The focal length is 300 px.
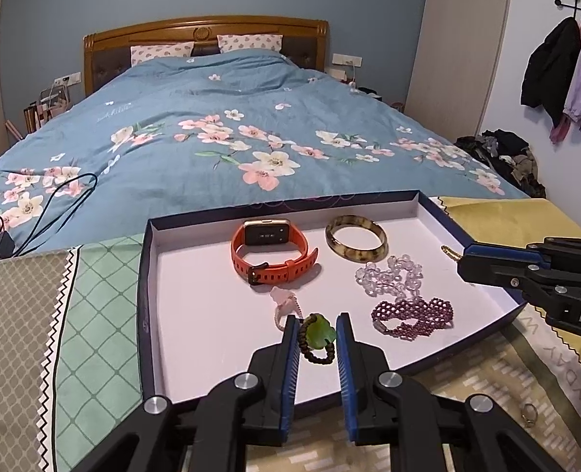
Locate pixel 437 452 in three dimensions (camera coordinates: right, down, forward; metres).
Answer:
(0.031, 0.048, 0.046)

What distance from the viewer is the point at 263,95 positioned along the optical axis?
122.2 centimetres

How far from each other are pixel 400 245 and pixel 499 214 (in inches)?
8.42

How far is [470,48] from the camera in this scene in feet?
5.08

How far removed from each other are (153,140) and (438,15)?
2.47m

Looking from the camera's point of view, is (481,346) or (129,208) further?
(129,208)

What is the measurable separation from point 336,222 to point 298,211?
0.04 metres

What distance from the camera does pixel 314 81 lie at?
5.204 ft

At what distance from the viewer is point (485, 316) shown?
22.0 cm

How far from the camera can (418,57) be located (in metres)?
2.12

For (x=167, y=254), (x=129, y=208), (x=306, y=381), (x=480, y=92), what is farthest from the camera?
(x=480, y=92)

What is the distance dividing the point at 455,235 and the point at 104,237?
0.45 meters

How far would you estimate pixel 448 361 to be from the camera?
18.7cm

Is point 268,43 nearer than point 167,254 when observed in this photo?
No

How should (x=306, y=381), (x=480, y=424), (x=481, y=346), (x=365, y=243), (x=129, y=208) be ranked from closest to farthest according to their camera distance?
(x=480, y=424), (x=306, y=381), (x=481, y=346), (x=365, y=243), (x=129, y=208)

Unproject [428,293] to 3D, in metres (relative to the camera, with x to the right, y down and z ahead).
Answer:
(0.121, 0.050, 0.241)

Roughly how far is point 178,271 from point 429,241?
25.6 centimetres

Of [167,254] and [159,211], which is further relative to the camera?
[159,211]

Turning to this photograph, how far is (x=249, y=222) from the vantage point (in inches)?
10.35

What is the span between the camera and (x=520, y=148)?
1.28m

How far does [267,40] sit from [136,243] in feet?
6.38

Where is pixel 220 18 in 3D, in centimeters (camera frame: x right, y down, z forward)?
(-52.3, -152.8, 164.8)

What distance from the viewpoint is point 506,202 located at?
39.2 centimetres
